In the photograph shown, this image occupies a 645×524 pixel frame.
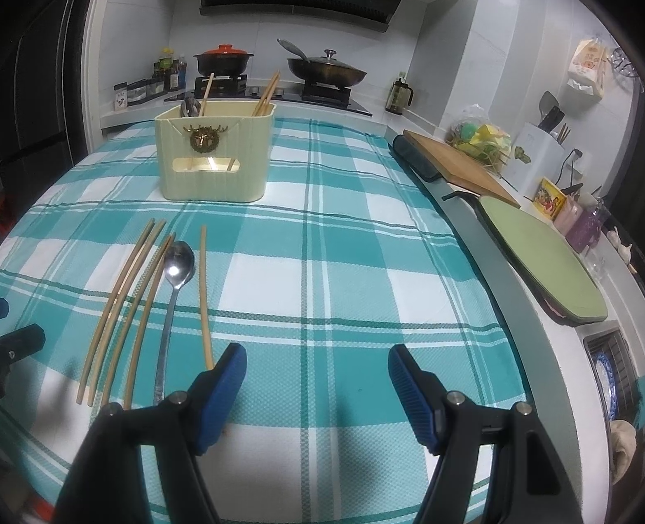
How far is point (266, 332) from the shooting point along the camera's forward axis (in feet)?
0.678

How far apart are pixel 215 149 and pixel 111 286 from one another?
0.662ft

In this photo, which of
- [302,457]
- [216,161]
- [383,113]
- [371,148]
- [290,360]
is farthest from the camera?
[383,113]

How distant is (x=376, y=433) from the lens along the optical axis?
0.158m

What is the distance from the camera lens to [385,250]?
31.9cm

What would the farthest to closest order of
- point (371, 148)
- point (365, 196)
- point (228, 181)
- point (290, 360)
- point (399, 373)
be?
point (371, 148)
point (365, 196)
point (228, 181)
point (290, 360)
point (399, 373)

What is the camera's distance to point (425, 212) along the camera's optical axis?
42.5 centimetres

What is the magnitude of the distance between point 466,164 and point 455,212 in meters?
0.237

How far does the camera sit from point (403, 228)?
369 mm

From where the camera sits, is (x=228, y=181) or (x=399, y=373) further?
(x=228, y=181)

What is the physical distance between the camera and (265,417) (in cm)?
15.4

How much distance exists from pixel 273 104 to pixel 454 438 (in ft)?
1.398

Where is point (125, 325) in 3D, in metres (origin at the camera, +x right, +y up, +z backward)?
(-0.176, -0.053, -0.171)

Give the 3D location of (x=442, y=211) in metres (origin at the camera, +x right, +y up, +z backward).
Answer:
(0.229, 0.100, -0.443)

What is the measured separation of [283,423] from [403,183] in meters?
0.491

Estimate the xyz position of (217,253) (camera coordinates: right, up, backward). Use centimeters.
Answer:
(-11.4, 1.0, -26.0)

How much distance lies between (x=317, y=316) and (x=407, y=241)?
19.1 cm

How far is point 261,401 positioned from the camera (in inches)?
6.40

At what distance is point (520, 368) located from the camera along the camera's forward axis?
21.4 cm

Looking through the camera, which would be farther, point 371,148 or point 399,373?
point 371,148

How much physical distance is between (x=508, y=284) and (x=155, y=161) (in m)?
0.631

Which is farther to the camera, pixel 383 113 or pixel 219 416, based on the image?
pixel 383 113

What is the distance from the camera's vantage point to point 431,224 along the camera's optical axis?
401mm
